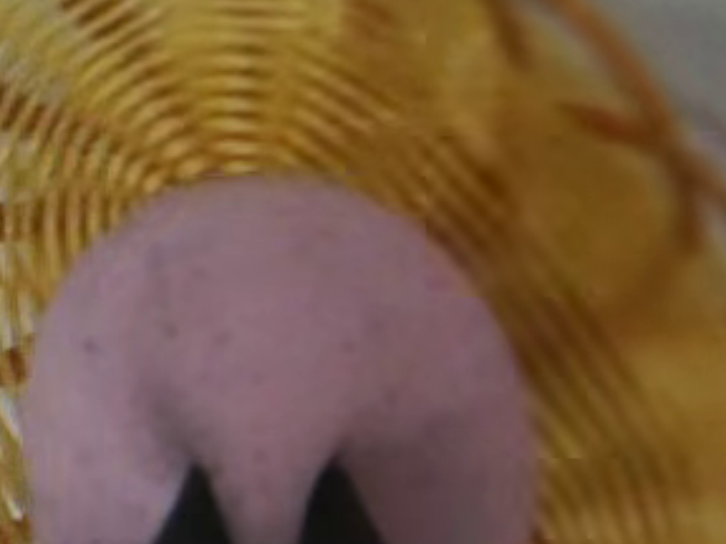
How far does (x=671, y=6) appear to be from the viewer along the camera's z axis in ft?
0.555

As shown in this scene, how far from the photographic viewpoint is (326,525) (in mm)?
106

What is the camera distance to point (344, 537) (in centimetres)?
10.6

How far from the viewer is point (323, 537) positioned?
104 millimetres
